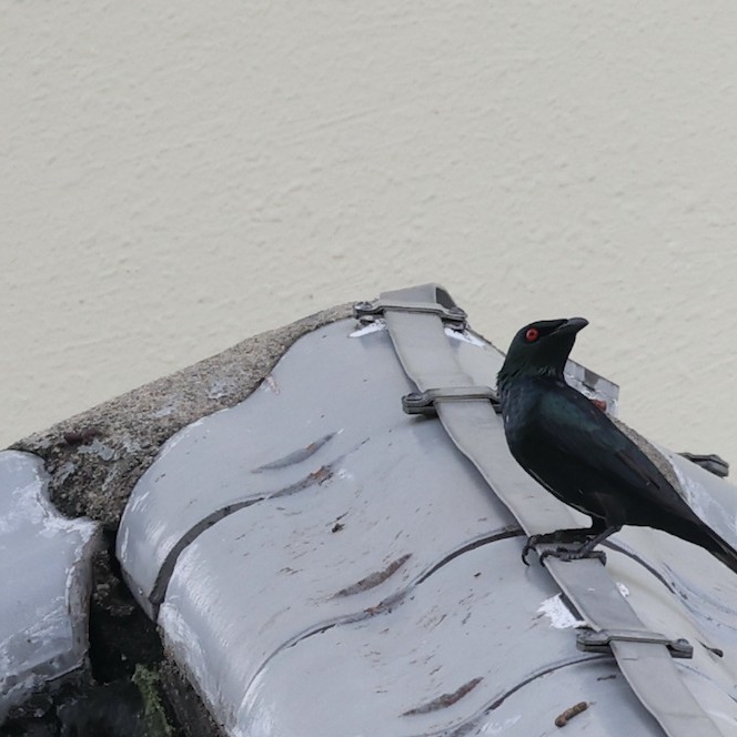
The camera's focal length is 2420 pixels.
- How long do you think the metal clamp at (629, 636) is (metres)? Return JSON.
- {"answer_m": 0.06}
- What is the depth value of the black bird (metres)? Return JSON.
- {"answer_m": 1.33}
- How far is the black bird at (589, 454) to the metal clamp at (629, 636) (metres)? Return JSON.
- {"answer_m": 0.16}
